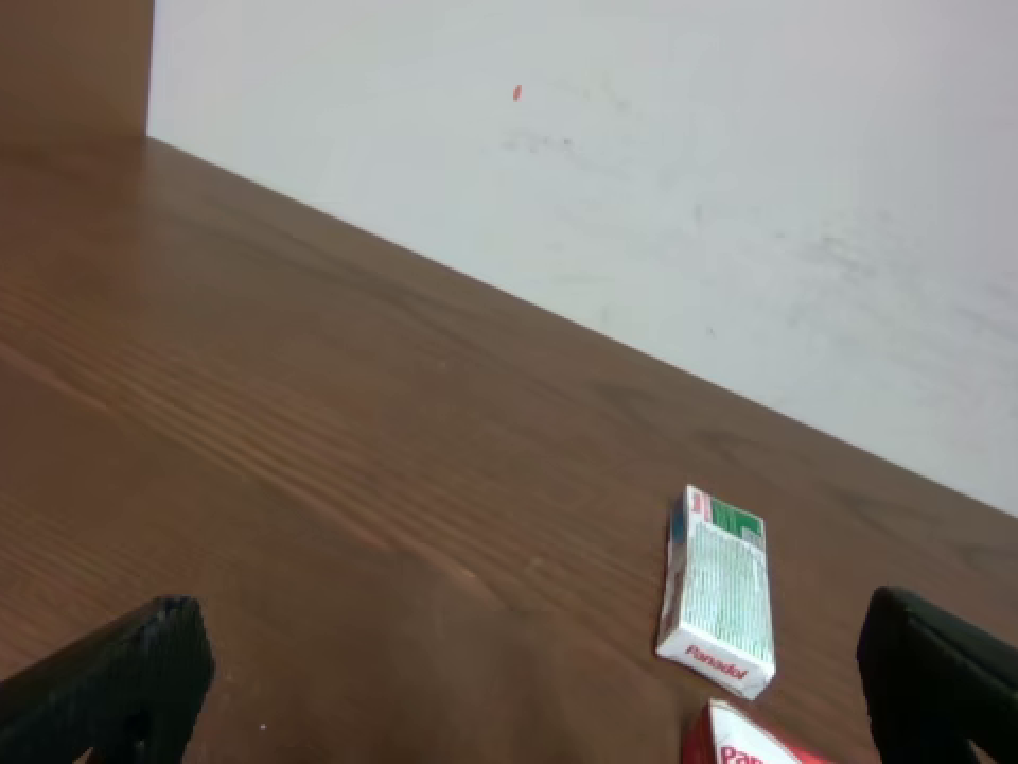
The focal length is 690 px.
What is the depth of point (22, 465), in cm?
30.5
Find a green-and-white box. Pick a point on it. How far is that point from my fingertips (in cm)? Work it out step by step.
Where the fingertips would meet: at (511, 627), depth ≈ 9.5 cm
Green-and-white box: at (717, 612), depth ≈ 32.4 cm
Ahead = object depth − fingertip depth = 32.4 − 9.5 = 22.9 cm
Right of the fingertips ≈ 9.5 cm
Down from the fingertips ≈ 7.4 cm
Total distance = √(ahead² + right² + down²) = √(22.9² + 9.5² + 7.4²) = 25.9 cm
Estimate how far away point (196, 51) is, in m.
0.635
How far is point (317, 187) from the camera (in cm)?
65.7
